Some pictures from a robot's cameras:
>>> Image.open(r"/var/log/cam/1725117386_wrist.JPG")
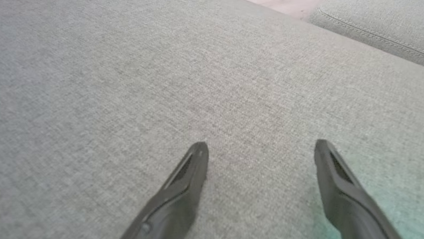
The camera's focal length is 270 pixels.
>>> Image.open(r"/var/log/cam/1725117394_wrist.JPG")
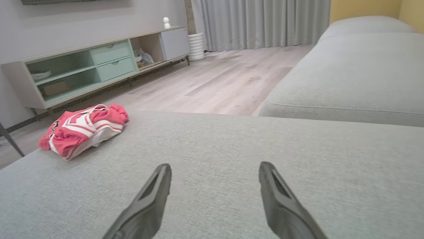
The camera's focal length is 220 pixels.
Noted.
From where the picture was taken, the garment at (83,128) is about 36.8 cm away.
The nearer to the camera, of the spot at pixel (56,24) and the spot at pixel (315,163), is the spot at pixel (315,163).
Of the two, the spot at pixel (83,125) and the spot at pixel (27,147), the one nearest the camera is the spot at pixel (83,125).
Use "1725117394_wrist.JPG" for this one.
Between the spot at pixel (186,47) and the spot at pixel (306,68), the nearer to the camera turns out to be the spot at pixel (306,68).
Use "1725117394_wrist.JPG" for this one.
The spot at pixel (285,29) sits 346.7 cm from the camera.
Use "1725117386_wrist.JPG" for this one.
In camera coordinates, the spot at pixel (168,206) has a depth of 7.6 cm.
